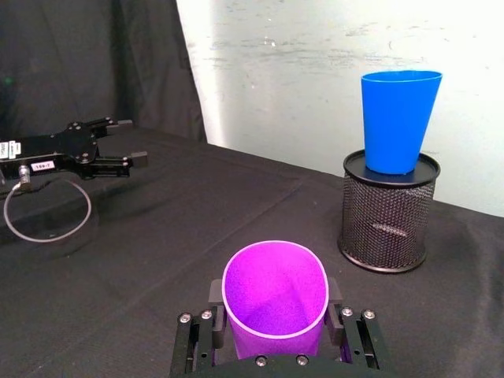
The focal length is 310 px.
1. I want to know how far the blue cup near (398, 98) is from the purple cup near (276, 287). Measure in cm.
around 17.0 centimeters
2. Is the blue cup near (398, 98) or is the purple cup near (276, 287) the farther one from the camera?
the blue cup
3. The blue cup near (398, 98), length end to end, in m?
around 0.094 meters
